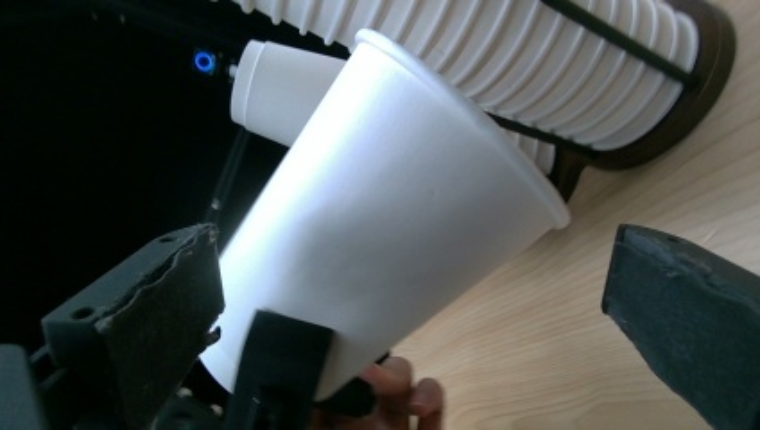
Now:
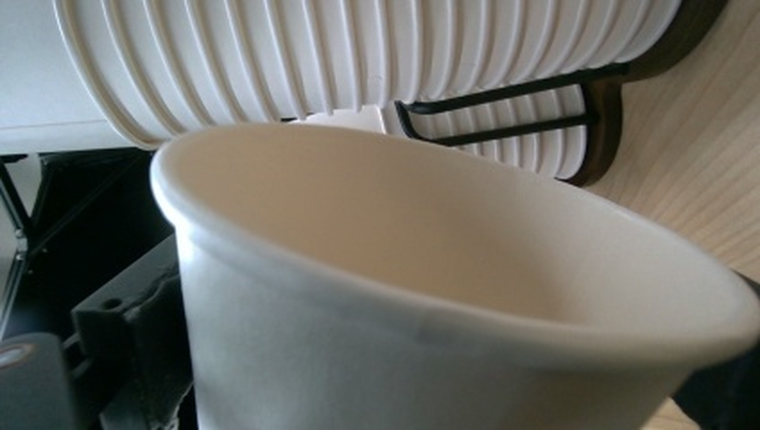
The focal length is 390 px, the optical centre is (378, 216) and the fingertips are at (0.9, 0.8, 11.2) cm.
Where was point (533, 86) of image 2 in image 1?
[529, 131]
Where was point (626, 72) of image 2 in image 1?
[594, 158]
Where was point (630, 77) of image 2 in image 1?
[593, 163]
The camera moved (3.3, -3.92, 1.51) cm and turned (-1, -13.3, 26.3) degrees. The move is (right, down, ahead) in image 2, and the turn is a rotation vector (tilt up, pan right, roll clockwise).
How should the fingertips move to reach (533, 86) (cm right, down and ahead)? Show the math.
Same point in image 1: (529, 131)
Lens distortion: small
Corrected for the turn = (529, 131) rotated by (1, 13.3, -26.3) degrees = (578, 27)
Shift in y = 27 - 86 = -59 px
Pixels from centre = 27 - 216 = -189 px
Depth = (focal length * move down - pixels from centre * move ahead) / shift = (390 * (-3.92) - (-189) * 1.51) / (-59) = (-1528.8 - (-285.39)) / (-59) = -1243.41 / (-59) = 21.1 cm
Right of the camera = (x - centre x) * depth / focal length = (533 - 378) * 21.1 / 390 = 8.4 cm
Down from the camera = (y - centre y) * depth / focal length = (86 - 216) * 21.1 / 390 = -7.0 cm
Offset = (right, down, depth) - fingertips = (8.4, -7.0, 21.1) - (0.9, 0.8, 11.2) = (7.5, -7.8, 9.9) cm
Would the fingertips close on that exact spot? no
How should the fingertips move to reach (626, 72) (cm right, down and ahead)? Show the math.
Same point in image 1: (594, 158)
Lens distortion: small
Corrected for the turn = (594, 158) rotated by (1, 13.3, -26.3) degrees = (668, 13)
Shift in y = 13 - 72 = -59 px
Pixels from centre = 13 - 216 = -203 px
Depth = (focal length * move down - pixels from centre * move ahead) / shift = (390 * (-3.92) - (-203) * 1.51) / (-59) = (-1528.8 - (-306.53)) / (-59) = -1222.27 / (-59) = 20.7 cm
Right of the camera = (x - centre x) * depth / focal length = (626 - 378) * 20.7 / 390 = 13.2 cm
Down from the camera = (y - centre y) * depth / focal length = (72 - 216) * 20.7 / 390 = -7.6 cm
Offset = (right, down, depth) - fingertips = (13.2, -7.6, 20.7) - (0.9, 0.8, 11.2) = (12.3, -8.4, 9.5) cm
Would the fingertips close on that exact spot? no
